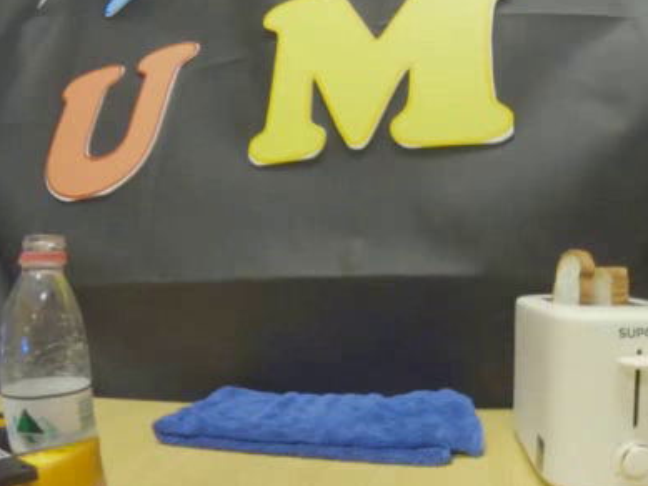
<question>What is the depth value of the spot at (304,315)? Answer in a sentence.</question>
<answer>It's 736 millimeters away.</answer>
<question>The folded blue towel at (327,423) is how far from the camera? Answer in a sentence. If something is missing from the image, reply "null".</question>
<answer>The camera is 586 millimeters from the folded blue towel at (327,423).</answer>
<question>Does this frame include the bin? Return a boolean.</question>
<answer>False</answer>
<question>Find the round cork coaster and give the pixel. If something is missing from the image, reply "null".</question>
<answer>null</answer>
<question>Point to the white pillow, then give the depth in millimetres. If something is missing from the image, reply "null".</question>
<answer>null</answer>
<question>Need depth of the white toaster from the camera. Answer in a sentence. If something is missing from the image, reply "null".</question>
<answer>Its depth is about 354 millimeters.</answer>
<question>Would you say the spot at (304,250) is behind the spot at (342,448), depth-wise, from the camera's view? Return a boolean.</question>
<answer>True</answer>
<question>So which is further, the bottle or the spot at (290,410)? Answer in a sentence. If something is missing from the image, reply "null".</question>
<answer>The spot at (290,410) is more distant.</answer>
